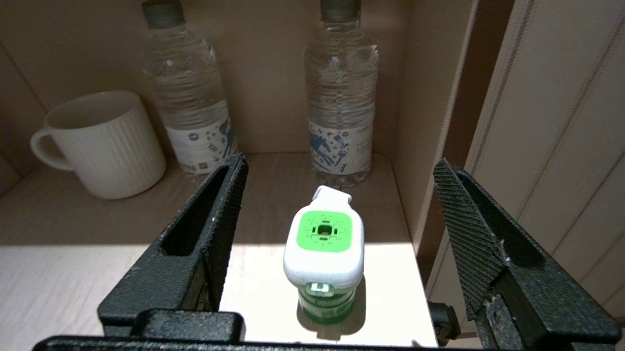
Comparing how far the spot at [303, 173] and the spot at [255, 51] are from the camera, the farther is the spot at [303, 173].
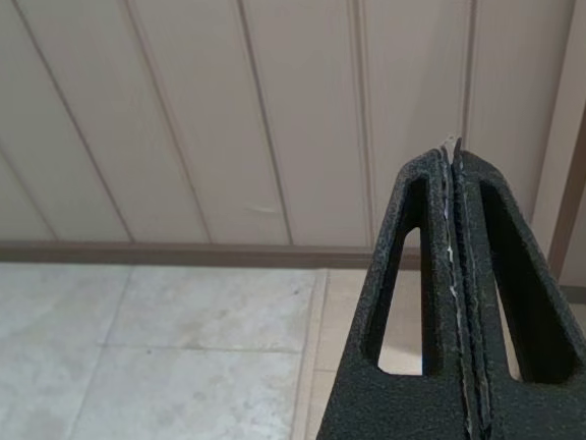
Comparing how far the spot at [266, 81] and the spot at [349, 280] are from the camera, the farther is the spot at [349, 280].
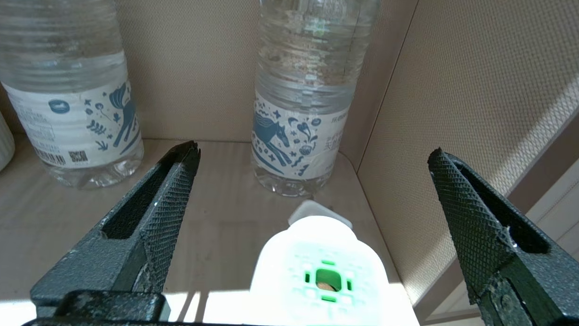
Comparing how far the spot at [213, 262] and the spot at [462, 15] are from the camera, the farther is the spot at [213, 262].
